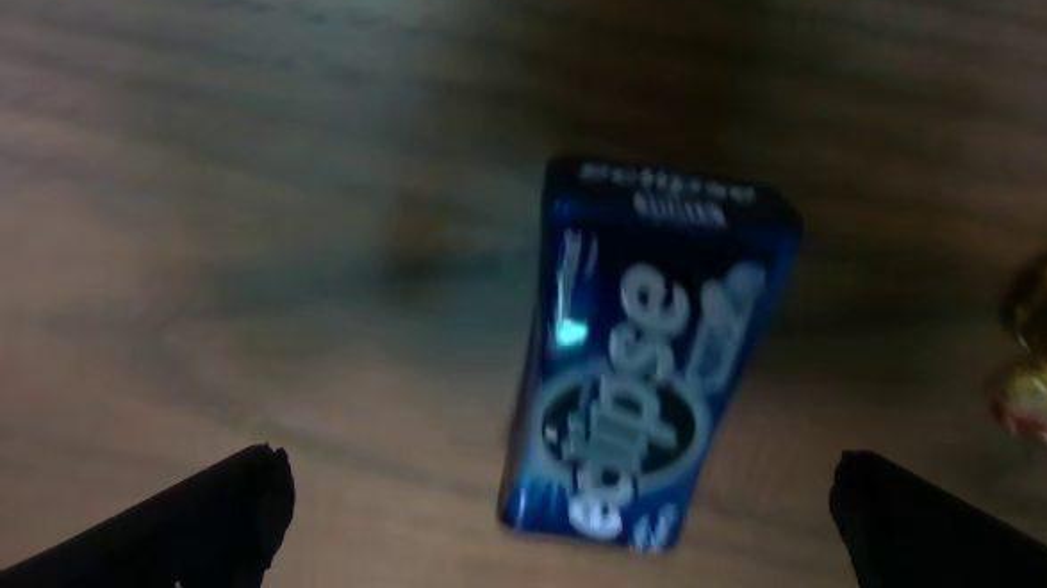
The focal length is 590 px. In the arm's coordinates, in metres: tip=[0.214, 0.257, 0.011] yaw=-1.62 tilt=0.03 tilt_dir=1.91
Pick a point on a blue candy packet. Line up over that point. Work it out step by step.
Blue candy packet: pixel (651, 375)
Where the gripper would land: (569, 445)
Gap right in the picture ≈ 0.012 m
Gap up in the picture ≈ 0.017 m
Picture right, in the arm's axes = (cos(yaw), sin(yaw)) = (cos(-1.62), sin(-1.62)) = (-0.049, -0.999)
Picture up, in the arm's axes = (-sin(yaw), cos(yaw)) = (0.999, -0.049)
Move = gap right · picture right + gap up · picture up = 0.012 · (-0.049, -0.999) + 0.017 · (0.999, -0.049) = (0.016, -0.013) m
Target = tip + move = (0.214, 0.257) + (0.016, -0.013) = (0.230, 0.244) m
Distance to move = √(0.016² + (-0.013)²) = 0.021 m
Already lined up (within 0.02 m)? 0.021 ≥ 0.02, so no
